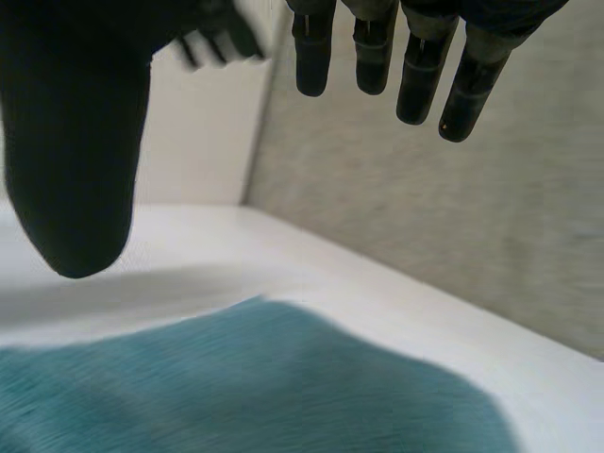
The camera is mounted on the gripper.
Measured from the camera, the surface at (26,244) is 0.415 m away.
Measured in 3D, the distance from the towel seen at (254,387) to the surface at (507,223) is 0.477 m.
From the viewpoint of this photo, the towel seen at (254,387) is 0.267 m away.
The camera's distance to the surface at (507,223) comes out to 0.567 m.
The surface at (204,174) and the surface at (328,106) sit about 0.304 m from each other.
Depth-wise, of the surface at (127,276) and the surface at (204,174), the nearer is the surface at (127,276).
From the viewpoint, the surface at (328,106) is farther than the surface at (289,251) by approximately 0.141 m.
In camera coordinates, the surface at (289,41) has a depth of 0.836 m.
